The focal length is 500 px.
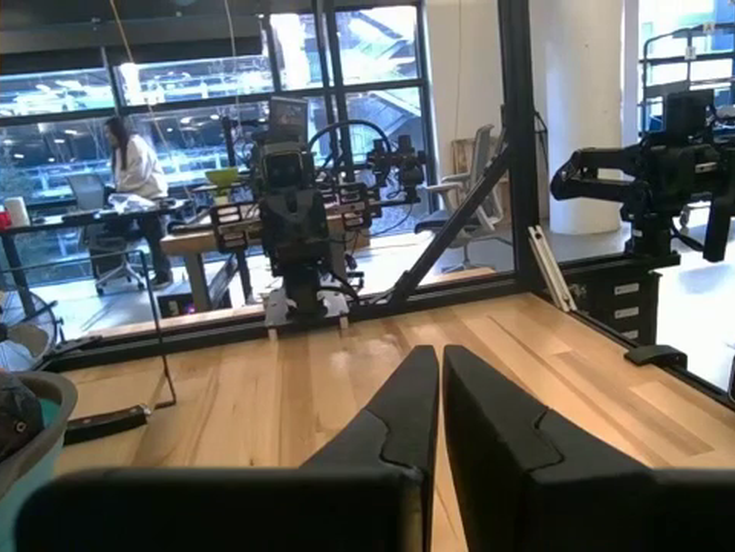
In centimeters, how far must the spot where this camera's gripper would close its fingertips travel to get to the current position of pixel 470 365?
1.7

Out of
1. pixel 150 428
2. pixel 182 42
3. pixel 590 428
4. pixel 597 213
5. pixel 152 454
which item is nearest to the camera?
pixel 590 428

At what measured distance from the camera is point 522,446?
0.201 feet

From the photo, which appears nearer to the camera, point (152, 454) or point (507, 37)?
point (152, 454)

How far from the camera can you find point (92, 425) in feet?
1.526

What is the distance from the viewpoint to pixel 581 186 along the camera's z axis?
917mm

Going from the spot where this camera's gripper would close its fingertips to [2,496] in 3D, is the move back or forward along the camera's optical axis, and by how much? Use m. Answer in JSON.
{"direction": "forward", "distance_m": 0.136}

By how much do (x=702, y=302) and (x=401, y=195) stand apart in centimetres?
192.1

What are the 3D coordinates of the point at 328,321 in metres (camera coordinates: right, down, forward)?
(-0.058, 0.069, 0.768)

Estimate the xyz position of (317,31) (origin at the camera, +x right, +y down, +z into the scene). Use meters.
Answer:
(-0.374, -1.868, 3.831)

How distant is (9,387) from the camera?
28.0cm

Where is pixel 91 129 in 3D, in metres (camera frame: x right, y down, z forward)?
(-2.064, -1.096, 3.847)

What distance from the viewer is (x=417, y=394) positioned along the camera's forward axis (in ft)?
0.257

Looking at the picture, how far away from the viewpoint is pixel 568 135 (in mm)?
3791

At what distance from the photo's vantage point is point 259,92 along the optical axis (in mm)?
3880

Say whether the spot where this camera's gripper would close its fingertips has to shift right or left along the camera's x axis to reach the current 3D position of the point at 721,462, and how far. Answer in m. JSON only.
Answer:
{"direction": "right", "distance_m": 0.251}

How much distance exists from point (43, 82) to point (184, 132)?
1.074 meters

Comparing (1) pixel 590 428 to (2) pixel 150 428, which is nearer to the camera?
(1) pixel 590 428

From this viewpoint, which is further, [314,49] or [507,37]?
[314,49]

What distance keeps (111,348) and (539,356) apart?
0.606 metres

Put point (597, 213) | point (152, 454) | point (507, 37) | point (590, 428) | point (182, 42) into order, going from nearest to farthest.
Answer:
point (590, 428) → point (152, 454) → point (507, 37) → point (182, 42) → point (597, 213)

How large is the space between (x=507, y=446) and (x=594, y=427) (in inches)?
16.38

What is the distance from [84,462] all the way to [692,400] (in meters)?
0.539

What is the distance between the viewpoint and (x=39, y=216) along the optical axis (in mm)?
3923

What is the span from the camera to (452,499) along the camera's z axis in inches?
14.31

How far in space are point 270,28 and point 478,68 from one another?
1.654m

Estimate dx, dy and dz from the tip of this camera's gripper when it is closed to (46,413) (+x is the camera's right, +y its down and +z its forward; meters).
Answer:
(-0.222, 0.067, 0.219)
